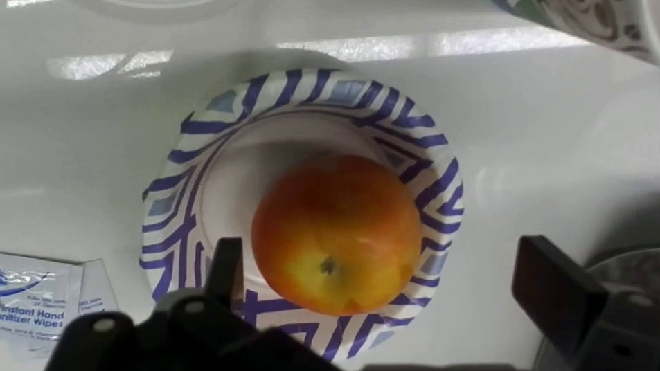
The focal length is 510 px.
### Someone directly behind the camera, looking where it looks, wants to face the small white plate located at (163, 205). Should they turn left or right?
Left

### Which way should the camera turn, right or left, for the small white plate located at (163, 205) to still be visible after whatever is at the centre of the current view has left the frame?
Left

